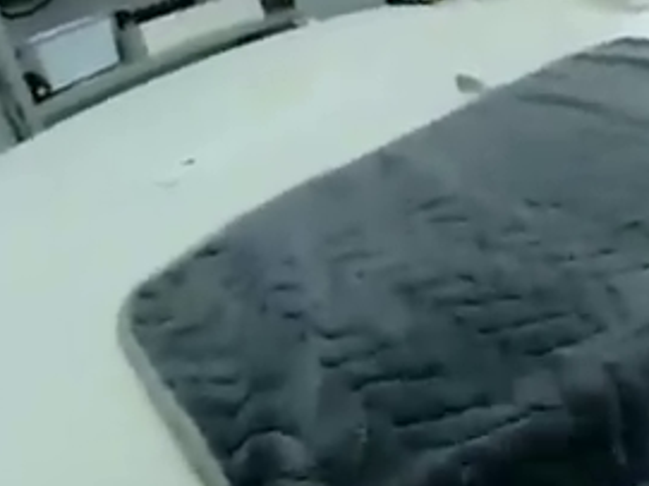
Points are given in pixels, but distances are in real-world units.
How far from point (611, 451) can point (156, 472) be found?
0.447ft

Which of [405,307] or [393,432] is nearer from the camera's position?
[393,432]

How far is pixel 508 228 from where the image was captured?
0.704 feet

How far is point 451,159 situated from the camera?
11.40 inches

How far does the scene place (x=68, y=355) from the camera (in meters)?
0.209

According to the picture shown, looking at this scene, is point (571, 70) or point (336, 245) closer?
point (336, 245)

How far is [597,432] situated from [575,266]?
0.083m

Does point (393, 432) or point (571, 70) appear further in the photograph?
point (571, 70)

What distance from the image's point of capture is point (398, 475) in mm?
121

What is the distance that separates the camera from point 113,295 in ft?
0.807

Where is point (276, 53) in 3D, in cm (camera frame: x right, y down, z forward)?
(-7.5, -32.7, 83.2)

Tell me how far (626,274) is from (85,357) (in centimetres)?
23.0

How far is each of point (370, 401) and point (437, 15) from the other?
974 millimetres

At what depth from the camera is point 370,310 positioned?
183 mm

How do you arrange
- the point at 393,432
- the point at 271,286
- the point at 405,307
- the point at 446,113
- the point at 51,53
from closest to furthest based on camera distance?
the point at 393,432
the point at 405,307
the point at 271,286
the point at 446,113
the point at 51,53

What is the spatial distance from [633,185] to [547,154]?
58 mm

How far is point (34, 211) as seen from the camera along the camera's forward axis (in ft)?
1.344

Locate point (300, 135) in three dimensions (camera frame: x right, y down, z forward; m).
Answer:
(-0.018, -0.086, 0.400)

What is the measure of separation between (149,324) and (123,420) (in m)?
0.049

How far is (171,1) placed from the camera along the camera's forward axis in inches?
99.91

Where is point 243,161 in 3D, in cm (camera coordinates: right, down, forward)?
(-5.9, -6.1, 37.3)

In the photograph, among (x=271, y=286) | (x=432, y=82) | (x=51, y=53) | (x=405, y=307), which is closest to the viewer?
(x=405, y=307)

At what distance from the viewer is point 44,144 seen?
69.9cm
